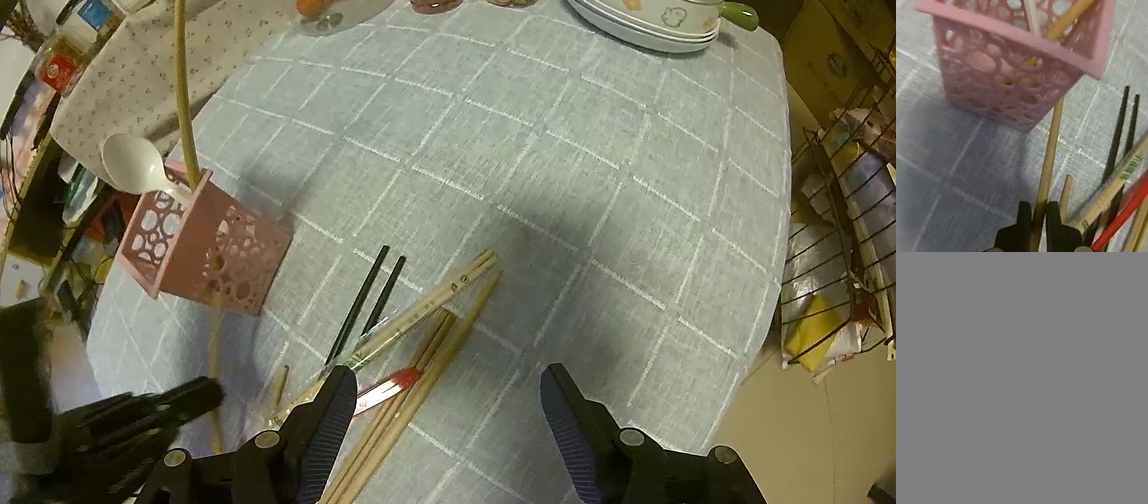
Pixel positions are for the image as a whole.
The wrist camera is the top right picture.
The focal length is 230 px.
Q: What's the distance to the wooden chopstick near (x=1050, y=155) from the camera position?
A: 5.4 inches
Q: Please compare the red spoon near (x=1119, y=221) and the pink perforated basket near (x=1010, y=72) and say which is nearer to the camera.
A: The pink perforated basket
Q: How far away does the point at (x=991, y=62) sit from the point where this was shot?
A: 3.9 inches
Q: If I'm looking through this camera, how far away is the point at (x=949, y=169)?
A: 6.1 inches
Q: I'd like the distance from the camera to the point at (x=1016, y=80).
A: 4.2 inches
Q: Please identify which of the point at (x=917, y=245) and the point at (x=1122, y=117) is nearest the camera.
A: The point at (x=917, y=245)
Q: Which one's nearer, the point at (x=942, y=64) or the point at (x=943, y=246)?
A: The point at (x=942, y=64)
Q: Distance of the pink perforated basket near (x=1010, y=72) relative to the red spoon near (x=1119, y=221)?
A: 5.7 inches
